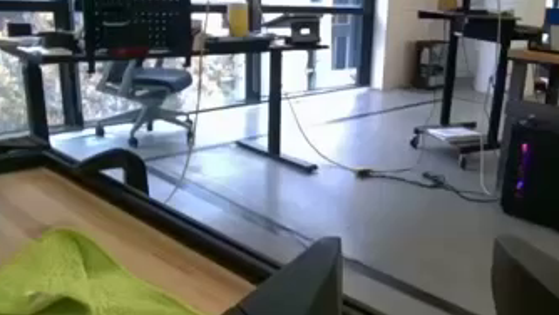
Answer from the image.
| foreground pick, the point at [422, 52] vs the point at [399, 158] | the point at [399, 158] |
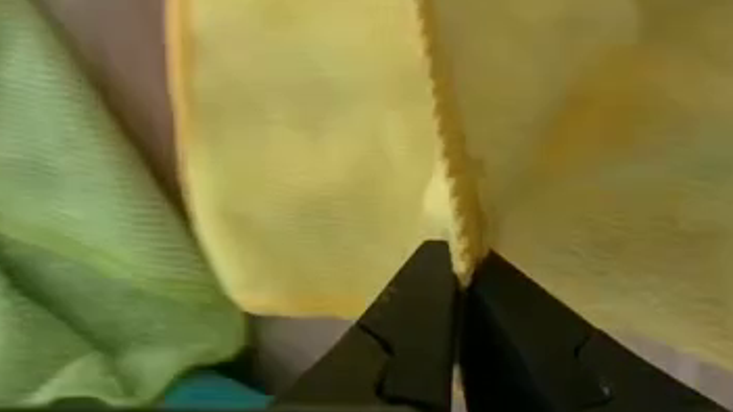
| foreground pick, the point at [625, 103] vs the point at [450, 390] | the point at [450, 390] |
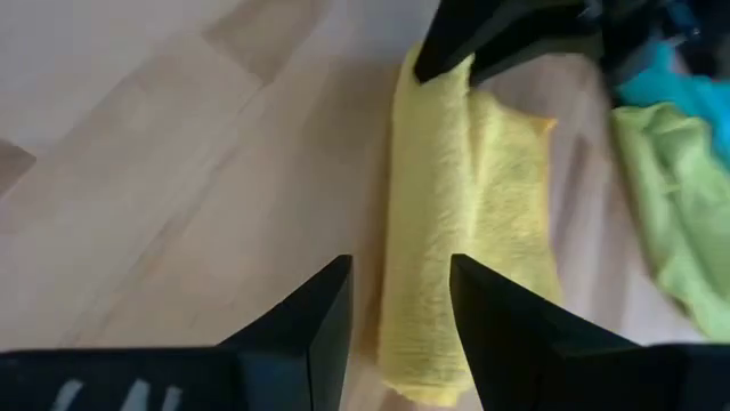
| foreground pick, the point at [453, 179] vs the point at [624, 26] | the point at [453, 179] |
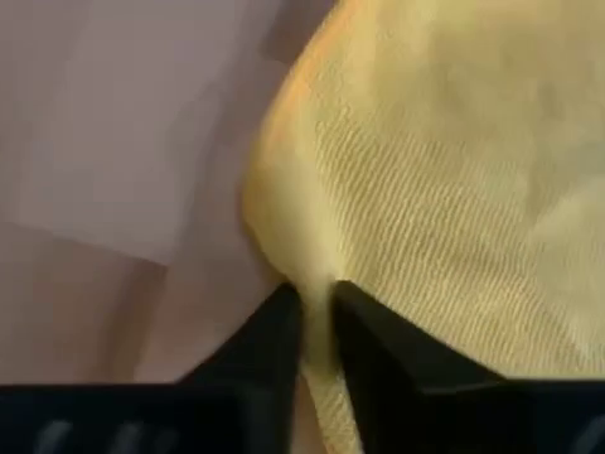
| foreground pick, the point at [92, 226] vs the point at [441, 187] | the point at [92, 226] |
